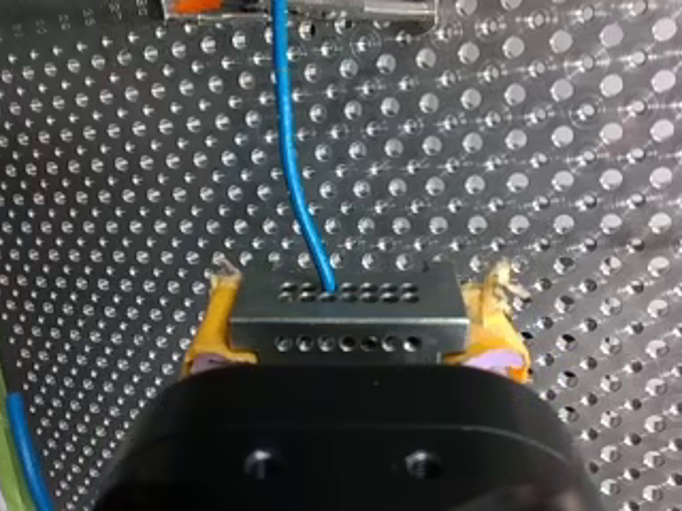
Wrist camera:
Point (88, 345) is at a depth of 0.470 m.
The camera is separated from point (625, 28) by 0.264 m.
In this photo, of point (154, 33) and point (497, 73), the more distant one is point (154, 33).
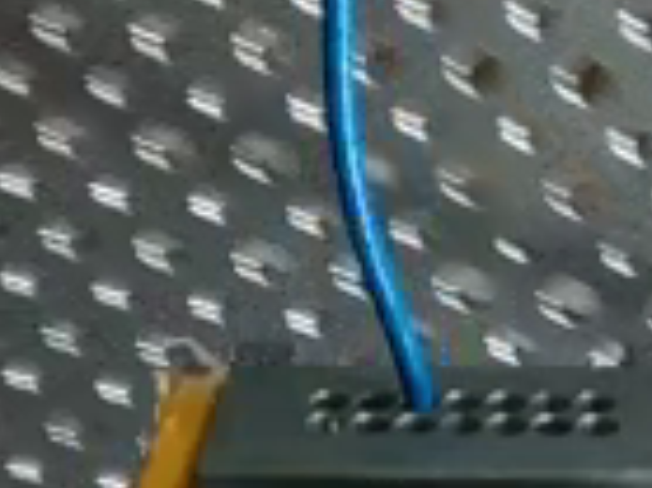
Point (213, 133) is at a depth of 0.276 m.
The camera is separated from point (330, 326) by 0.277 m.
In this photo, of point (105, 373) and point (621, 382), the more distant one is point (105, 373).
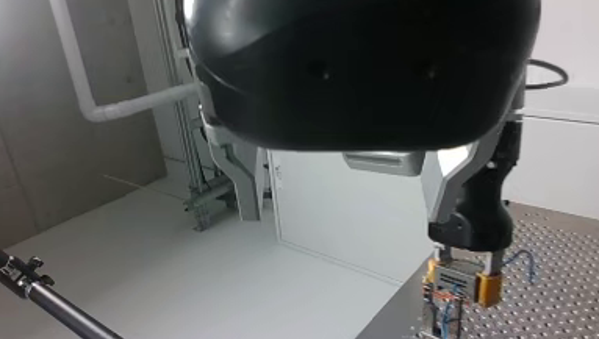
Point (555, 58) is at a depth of 1.365 m.
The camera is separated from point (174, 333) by 1.587 m.
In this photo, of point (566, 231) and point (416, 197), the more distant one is point (416, 197).
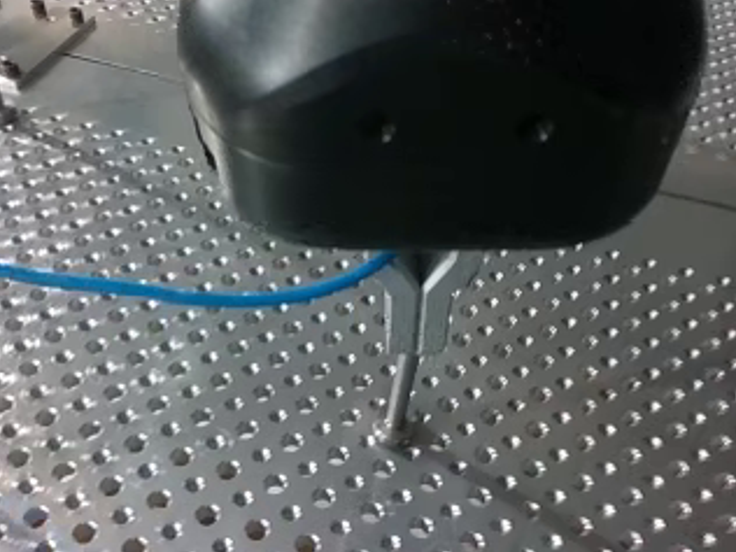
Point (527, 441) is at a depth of 0.306 m.
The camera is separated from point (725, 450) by 0.312 m.
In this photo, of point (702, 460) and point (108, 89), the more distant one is point (108, 89).
